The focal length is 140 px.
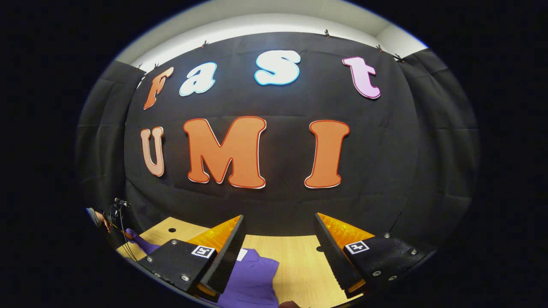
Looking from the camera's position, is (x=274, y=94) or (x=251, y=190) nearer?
(x=274, y=94)

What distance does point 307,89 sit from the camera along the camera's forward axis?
0.45 meters

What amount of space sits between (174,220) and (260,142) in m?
0.86

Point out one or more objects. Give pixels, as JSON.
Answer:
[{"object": "garment", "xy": [252, 278]}, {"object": "bench", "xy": [300, 265]}]

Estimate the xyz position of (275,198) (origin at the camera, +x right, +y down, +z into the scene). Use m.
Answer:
(0.000, 0.197, 0.555)

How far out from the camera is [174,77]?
48.9cm

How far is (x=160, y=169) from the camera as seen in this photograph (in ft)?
1.79

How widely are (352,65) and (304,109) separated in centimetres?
37.3

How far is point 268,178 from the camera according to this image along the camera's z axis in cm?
52.8

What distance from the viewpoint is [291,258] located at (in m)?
0.46

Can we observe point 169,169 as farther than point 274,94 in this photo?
Yes

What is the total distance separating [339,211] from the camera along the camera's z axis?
0.57 metres

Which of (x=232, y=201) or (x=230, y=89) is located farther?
(x=232, y=201)

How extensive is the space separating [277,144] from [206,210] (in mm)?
525

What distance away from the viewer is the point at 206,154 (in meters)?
0.51

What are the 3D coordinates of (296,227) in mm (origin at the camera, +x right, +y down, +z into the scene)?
(107, 408, 611)

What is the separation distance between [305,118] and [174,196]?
80.5 cm

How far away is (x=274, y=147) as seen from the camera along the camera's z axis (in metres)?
0.50
